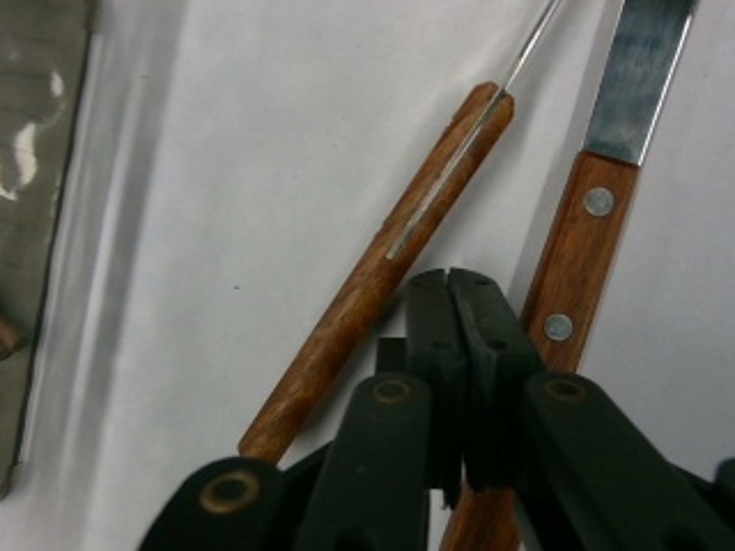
> Depth of the spot at 95,285 from the viewer (centimetres)? Round it.
14cm
> Depth of the spot at 653,97 from the viewer (centimetres)? Round it.
10cm
> Depth of the spot at 198,203 from the viewer (centimetres)? Round it.
13cm
> Depth of the spot at 455,393 from the viewer (centimetres)? Round it.
7cm
> Depth of the spot at 531,44 from the viewer (centimetres)? Round it.
11cm
> Depth of the spot at 435,97 from the viewer (centimetres)? Round it.
12cm
> Is the spot at 311,143 nearer than 20cm to the camera or not?
yes
